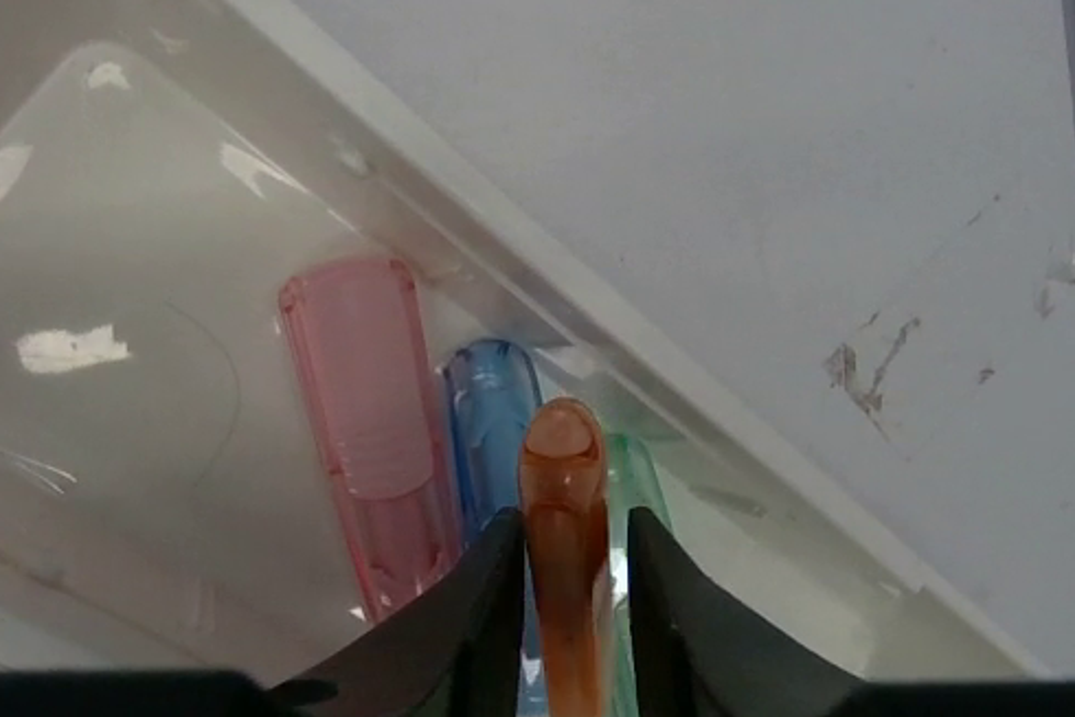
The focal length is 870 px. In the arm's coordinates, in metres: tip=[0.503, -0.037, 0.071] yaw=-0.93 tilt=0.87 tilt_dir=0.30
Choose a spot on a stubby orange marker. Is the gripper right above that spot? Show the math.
Stubby orange marker: pixel (562, 446)
Going straight down, the gripper lands at: (575, 507)
Gap right in the picture: about -0.005 m
Gap up in the picture: about 0.011 m
Picture right, in the arm's axes = (cos(yaw), sin(yaw)) = (cos(-0.93), sin(-0.93)) = (0.598, -0.802)
Picture up, in the arm's axes = (-sin(yaw), cos(yaw)) = (0.802, 0.598)
Move = gap right * picture right + gap up * picture up = -0.005 * (0.598, -0.802) + 0.011 * (0.802, 0.598) = (0.006, 0.011) m
Goal = tip + move = (0.503, -0.037) + (0.006, 0.011) = (0.509, -0.026) m
Distance to move = sqrt(0.006^2 + 0.011^2) = 0.013 m
Lined up (within 0.02 m)? 0.013 < 0.02, so yes
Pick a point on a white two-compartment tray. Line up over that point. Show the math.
White two-compartment tray: pixel (115, 139)
Going straight down, the gripper lands at: (575, 507)
Gap right in the picture: about -0.076 m
Gap up in the picture: about 0.068 m
Picture right, in the arm's axes = (cos(yaw), sin(yaw)) = (cos(-0.93), sin(-0.93)) = (0.598, -0.802)
Picture up, in the arm's axes = (-sin(yaw), cos(yaw)) = (0.802, 0.598)
Move = gap right * picture right + gap up * picture up = -0.076 * (0.598, -0.802) + 0.068 * (0.802, 0.598) = (0.009, 0.102) m
Goal = tip + move = (0.503, -0.037) + (0.009, 0.102) = (0.512, 0.065) m
Distance to move = sqrt(0.009^2 + 0.102^2) = 0.102 m
Lined up before the move (within 0.02 m)? 0.102 >= 0.02, so no
